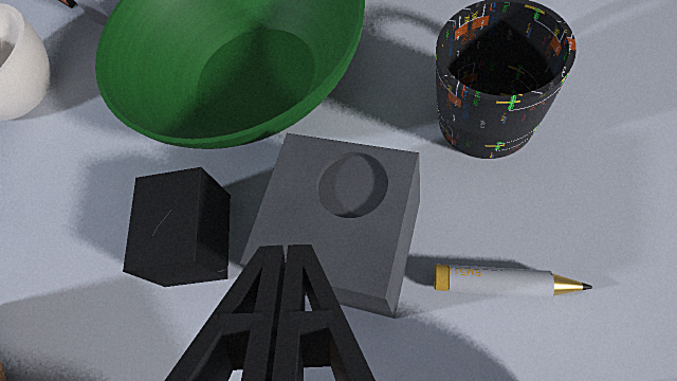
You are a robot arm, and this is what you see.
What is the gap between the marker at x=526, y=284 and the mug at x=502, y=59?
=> 8 cm
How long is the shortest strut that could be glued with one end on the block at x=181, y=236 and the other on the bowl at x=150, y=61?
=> 1 cm
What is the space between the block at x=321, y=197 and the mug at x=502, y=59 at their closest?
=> 4 cm
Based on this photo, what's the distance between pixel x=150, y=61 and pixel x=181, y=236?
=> 17 cm
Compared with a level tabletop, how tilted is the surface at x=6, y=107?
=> 67 deg
